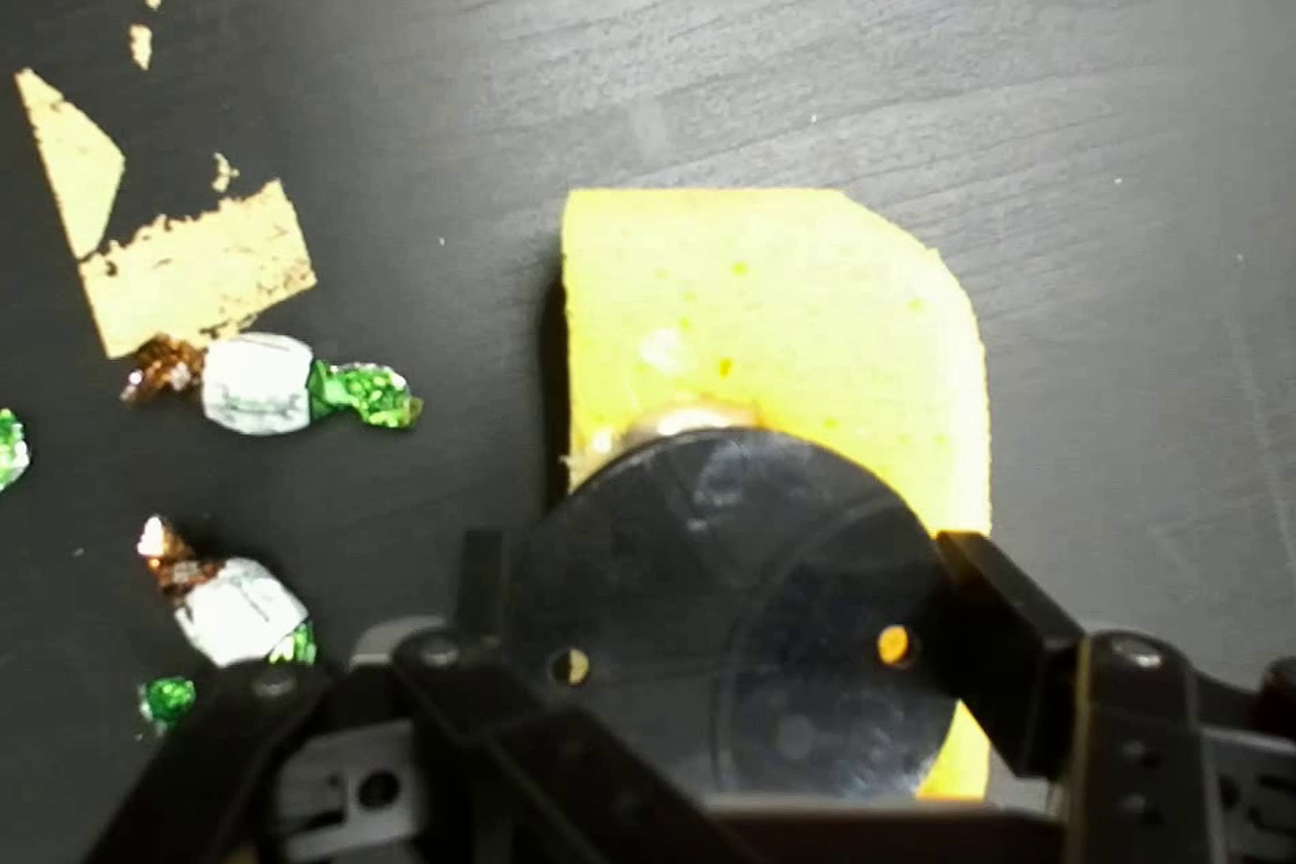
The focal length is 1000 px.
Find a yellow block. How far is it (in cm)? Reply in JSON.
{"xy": [757, 299], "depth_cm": 18.4}
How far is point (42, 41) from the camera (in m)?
0.219
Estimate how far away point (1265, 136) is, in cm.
22.6
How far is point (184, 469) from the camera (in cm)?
22.5
